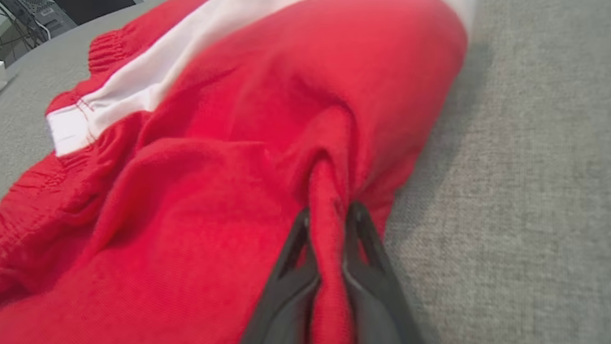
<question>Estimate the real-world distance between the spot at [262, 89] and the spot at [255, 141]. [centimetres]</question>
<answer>about 1.6 cm</answer>
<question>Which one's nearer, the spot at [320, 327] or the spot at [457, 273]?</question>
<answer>the spot at [320, 327]</answer>
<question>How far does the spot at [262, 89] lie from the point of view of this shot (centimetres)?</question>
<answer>about 11.9 cm</answer>
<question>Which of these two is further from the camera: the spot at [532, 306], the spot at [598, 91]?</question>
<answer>the spot at [598, 91]</answer>
